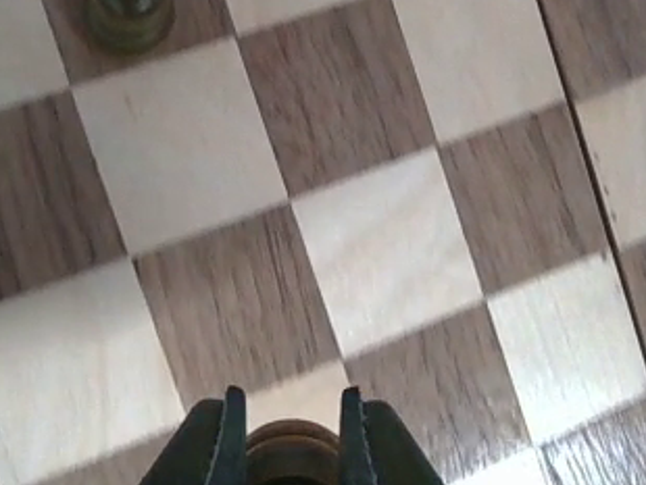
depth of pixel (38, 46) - 133 millimetres
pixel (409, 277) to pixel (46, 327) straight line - 65 millimetres
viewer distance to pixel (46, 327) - 138 millimetres
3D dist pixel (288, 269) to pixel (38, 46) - 58 millimetres
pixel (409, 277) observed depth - 154 millimetres
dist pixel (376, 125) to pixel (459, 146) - 17 millimetres
